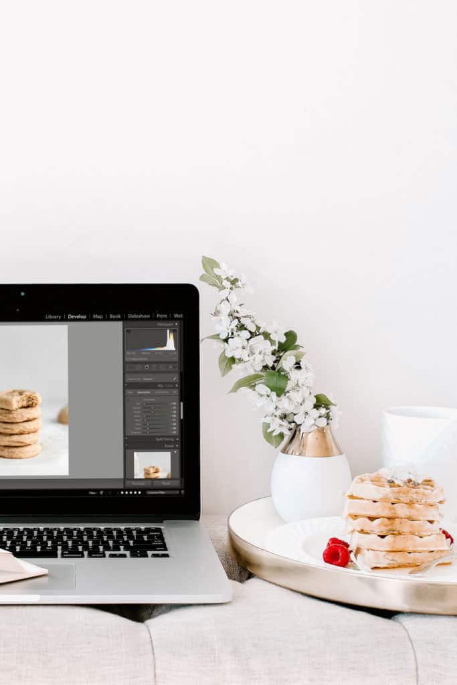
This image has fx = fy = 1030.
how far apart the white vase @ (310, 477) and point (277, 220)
roughly 11.6 inches
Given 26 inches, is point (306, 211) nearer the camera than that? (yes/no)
no
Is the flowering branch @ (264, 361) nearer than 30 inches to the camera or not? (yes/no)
no
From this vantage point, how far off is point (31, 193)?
roughly 43.2 inches
